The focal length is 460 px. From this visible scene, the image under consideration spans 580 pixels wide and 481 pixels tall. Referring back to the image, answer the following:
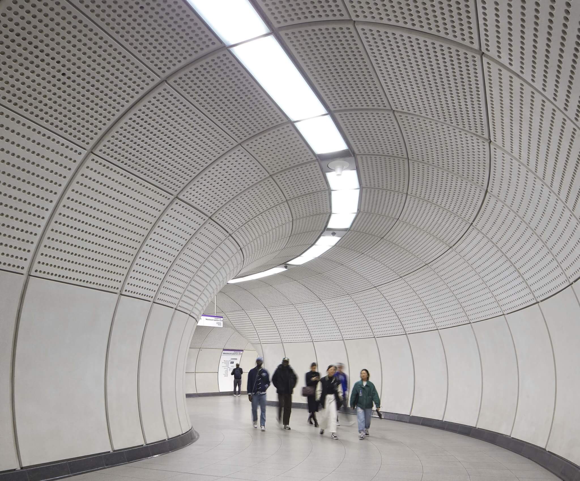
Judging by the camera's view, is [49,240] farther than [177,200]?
No

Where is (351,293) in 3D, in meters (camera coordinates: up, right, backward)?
(-2.09, 2.43, -18.17)

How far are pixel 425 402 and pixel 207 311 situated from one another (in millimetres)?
12976

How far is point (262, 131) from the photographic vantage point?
7.23 metres

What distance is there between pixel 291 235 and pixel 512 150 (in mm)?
7100

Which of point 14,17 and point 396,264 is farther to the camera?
point 396,264

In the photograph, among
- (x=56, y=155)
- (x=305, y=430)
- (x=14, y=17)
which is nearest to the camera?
(x=14, y=17)

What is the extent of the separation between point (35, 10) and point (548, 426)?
1062cm

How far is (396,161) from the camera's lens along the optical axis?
838cm

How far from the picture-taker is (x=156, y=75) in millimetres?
5551

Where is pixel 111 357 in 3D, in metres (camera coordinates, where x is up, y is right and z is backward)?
(-2.01, -3.08, -7.92)

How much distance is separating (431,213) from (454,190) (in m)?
1.55

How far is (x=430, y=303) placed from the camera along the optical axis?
14.8 metres

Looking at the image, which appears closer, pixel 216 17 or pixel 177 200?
pixel 216 17

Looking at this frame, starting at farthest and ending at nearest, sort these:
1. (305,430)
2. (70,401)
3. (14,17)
1. (305,430)
2. (70,401)
3. (14,17)

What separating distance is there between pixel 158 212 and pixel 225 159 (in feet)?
4.81

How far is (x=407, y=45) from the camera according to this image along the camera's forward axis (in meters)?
5.18

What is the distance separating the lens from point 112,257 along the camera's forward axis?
7598 millimetres

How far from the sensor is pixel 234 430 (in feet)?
40.4

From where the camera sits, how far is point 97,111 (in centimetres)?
567

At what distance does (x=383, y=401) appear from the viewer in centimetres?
1788

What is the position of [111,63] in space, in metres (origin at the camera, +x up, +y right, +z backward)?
(1.99, -2.01, -5.17)

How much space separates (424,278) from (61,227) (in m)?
10.8
